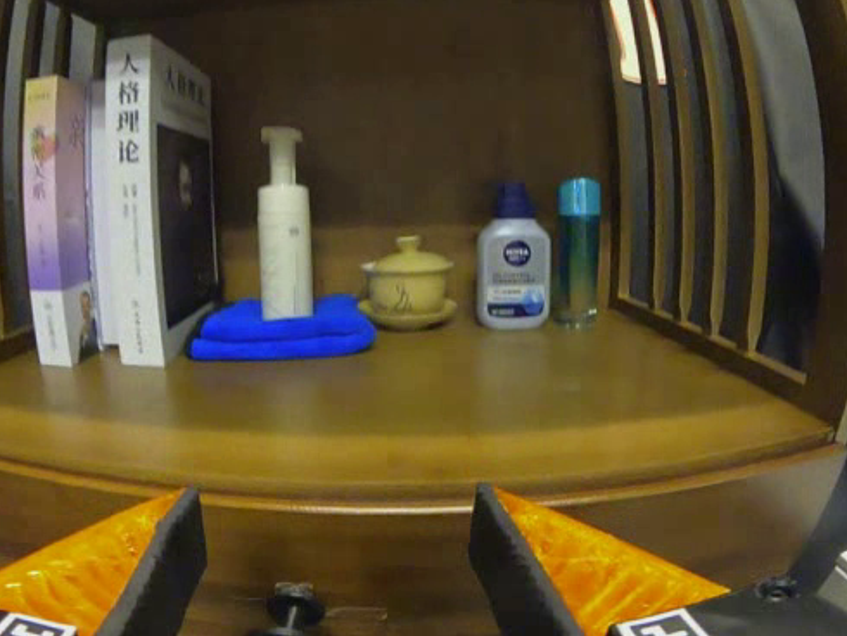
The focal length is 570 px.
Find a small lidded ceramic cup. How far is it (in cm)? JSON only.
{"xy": [407, 284], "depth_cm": 45.5}
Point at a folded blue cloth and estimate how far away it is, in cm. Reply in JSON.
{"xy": [280, 330], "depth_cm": 39.7}
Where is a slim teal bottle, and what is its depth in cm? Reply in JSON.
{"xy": [578, 249], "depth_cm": 44.1}
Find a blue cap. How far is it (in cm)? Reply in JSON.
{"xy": [512, 201], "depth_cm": 44.5}
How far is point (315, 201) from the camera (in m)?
0.55
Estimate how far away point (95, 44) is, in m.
0.51
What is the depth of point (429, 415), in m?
0.28
